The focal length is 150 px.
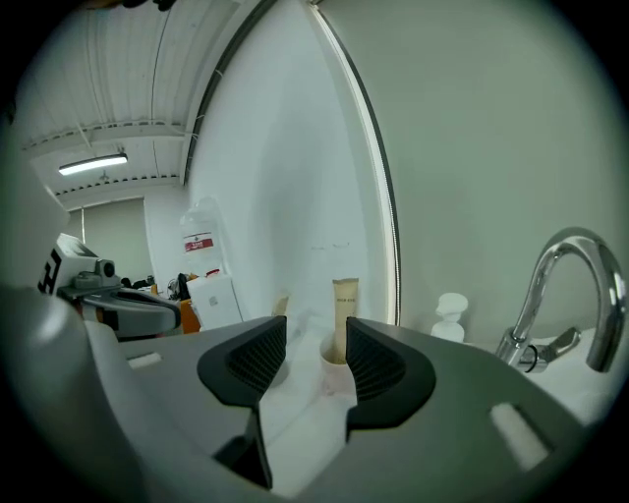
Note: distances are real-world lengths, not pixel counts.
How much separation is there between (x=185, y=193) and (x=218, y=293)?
3.518 m

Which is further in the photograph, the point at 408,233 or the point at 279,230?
the point at 279,230

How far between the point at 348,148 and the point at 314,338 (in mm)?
459

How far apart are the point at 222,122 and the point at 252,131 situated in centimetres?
60.0

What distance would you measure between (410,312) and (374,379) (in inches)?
15.95

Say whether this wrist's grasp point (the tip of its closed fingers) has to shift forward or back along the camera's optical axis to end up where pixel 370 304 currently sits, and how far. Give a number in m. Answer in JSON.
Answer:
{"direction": "forward", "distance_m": 0.188}

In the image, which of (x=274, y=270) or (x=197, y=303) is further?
(x=197, y=303)

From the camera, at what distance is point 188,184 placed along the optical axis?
100.61 inches

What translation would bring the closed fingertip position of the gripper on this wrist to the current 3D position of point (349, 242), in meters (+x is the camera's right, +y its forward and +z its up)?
(0.075, 0.196, 0.066)

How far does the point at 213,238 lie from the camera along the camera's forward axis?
3.017ft

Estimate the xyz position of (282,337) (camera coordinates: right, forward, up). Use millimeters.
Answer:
(-24, 93, -62)

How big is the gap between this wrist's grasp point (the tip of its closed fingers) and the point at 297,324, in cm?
35.8

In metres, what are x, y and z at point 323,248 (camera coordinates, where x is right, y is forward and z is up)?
(0.017, 0.350, 0.000)

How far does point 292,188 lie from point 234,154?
1.741 feet

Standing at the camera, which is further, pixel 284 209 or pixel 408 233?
pixel 284 209

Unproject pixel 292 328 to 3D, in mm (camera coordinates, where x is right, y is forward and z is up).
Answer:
(-74, 418, -247)

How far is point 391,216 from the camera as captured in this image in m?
0.365

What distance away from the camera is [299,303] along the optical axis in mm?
456

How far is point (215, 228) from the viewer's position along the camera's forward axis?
3.057 ft

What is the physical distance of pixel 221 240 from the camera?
3.123 feet

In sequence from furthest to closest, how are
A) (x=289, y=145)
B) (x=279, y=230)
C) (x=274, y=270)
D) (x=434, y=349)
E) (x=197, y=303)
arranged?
1. (x=197, y=303)
2. (x=274, y=270)
3. (x=279, y=230)
4. (x=289, y=145)
5. (x=434, y=349)

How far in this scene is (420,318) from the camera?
34.9 cm

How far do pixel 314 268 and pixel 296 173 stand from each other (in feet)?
0.845

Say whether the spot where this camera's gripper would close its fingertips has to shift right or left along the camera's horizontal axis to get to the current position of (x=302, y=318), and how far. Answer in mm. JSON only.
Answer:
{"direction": "left", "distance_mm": 36}

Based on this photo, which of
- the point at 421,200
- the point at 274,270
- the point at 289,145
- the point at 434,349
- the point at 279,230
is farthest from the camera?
the point at 274,270

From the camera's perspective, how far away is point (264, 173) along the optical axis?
465mm

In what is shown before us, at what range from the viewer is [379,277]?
32.0 centimetres
